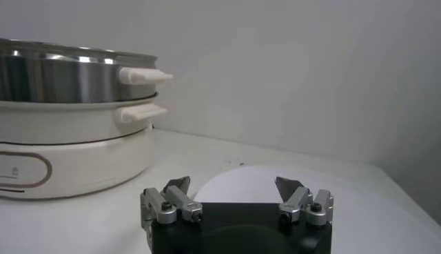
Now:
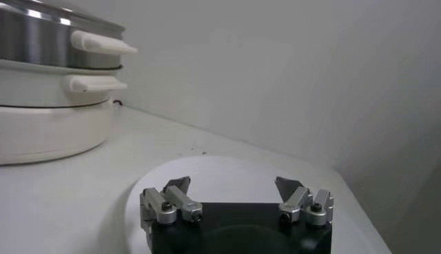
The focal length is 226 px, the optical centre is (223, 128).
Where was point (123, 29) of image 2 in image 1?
[156, 58]
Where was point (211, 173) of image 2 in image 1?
[255, 183]
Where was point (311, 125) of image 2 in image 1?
[344, 123]
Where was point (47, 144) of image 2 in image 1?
[105, 174]
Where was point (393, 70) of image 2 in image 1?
[425, 55]
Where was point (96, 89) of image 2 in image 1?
[142, 117]
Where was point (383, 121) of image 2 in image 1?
[421, 109]
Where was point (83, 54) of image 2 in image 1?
[126, 87]
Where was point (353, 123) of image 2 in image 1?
[388, 116]
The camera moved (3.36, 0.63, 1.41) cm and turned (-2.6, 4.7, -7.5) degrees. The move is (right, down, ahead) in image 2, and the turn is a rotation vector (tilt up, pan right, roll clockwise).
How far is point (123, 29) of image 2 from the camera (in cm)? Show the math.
Match in image 1: (156, 58)
Lens distortion: small
Corrected for the turn = (156, 58) rotated by (2.6, -4.7, 7.5) degrees = (145, 35)
Parallax in x = 145 - 123 = 22 px
Pixels from centre = 145 - 223 = -78 px
Depth = (focal length · move right - pixels from centre · move ahead) / parallax = (226 · 3.36 - (-78) · 1.41) / 22 = (759.36 - (-109.98)) / 22 = 869.34 / 22 = 39.5 cm
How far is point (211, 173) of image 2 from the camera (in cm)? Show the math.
Match in image 1: (255, 183)
Lens distortion: small
Corrected for the turn = (255, 183) rotated by (2.6, -4.7, 7.5) degrees = (229, 174)
Parallax in x = 229 - 211 = 18 px
Pixels from centre = 229 - 223 = 6 px
Depth = (focal length · move right - pixels from centre · move ahead) / parallax = (226 · 3.36 - 6 · 1.41) / 18 = (759.36 - 8.46) / 18 = 750.9 / 18 = 41.7 cm
